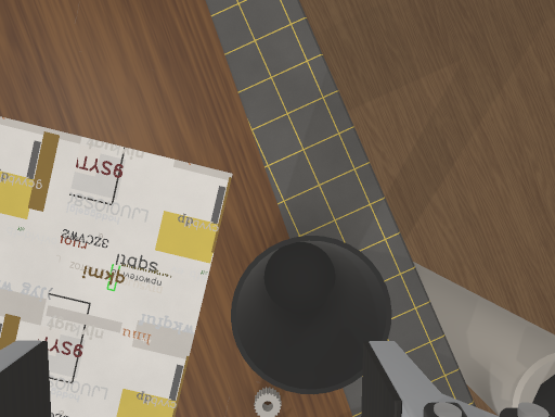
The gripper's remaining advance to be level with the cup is 19.9 centimetres.
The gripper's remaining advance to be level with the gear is 19.6 centimetres.
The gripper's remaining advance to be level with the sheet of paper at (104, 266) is 21.0 centimetres.
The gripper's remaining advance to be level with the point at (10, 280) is 20.9 centimetres.
